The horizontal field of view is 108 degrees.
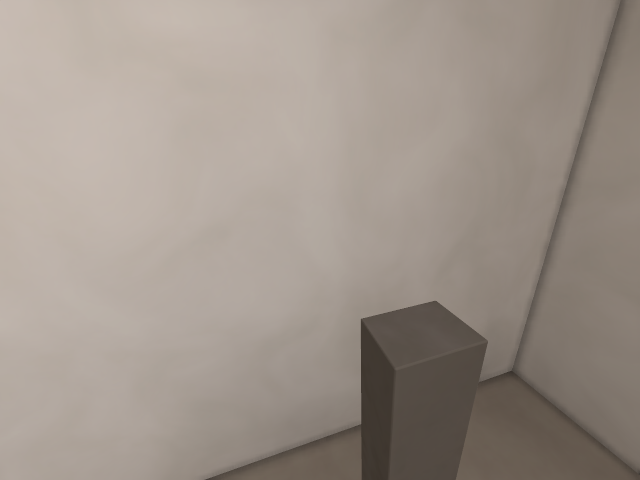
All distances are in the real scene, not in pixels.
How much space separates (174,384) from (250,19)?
0.983m

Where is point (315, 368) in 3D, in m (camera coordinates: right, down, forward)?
(-0.016, 0.469, 0.845)

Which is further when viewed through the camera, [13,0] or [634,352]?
[634,352]

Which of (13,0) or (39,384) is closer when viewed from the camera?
(13,0)

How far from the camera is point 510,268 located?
95.4 cm

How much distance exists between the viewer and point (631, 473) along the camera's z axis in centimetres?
81.7

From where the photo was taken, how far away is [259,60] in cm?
51.2

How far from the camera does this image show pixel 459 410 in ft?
0.799

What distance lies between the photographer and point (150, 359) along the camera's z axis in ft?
2.186

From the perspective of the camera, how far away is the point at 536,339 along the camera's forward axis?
1.072 metres

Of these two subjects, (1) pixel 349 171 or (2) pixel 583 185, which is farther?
(2) pixel 583 185

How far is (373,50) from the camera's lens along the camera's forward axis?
56.5 cm

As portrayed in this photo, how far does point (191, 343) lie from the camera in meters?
0.684

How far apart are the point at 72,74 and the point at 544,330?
1.746 m

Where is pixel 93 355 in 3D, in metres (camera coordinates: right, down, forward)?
(-0.607, 0.310, 0.620)

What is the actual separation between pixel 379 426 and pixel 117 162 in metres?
0.675

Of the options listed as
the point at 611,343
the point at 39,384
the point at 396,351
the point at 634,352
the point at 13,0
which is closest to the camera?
the point at 396,351

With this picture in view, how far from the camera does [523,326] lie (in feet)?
3.649

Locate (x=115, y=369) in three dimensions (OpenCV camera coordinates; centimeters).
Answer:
(-57.3, 36.3, 64.8)

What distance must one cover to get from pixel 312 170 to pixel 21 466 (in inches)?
46.72

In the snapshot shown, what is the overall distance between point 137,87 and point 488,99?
90.5cm

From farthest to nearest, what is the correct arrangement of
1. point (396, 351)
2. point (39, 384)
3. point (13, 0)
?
point (39, 384) → point (13, 0) → point (396, 351)

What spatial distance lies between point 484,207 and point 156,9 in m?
1.021
